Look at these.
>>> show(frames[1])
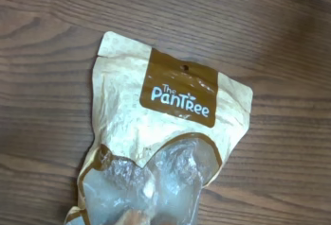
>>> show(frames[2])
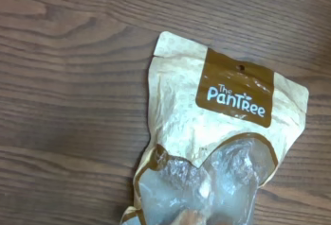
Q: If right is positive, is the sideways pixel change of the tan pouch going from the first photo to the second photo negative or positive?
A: Positive.
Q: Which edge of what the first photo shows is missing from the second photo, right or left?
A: Right.
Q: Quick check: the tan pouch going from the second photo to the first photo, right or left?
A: Left.
